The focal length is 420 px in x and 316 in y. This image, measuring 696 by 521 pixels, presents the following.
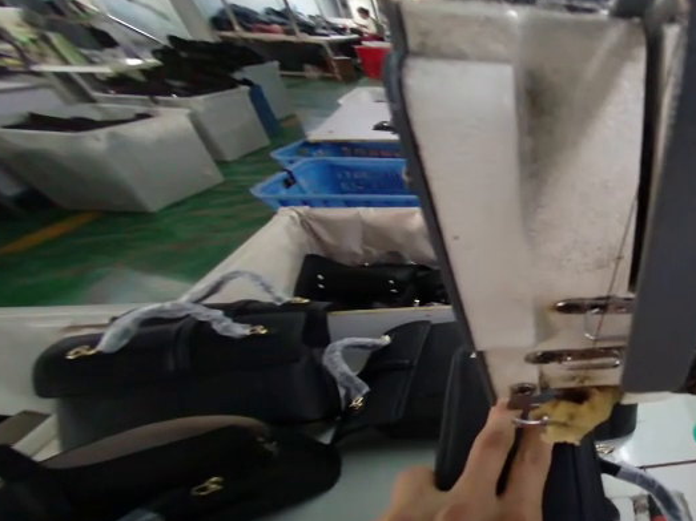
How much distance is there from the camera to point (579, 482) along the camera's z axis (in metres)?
0.180

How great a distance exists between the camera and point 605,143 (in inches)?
3.07

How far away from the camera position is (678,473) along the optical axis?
397 mm

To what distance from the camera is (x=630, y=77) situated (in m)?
0.073

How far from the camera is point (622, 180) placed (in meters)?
0.080

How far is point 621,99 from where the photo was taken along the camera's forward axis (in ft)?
0.245
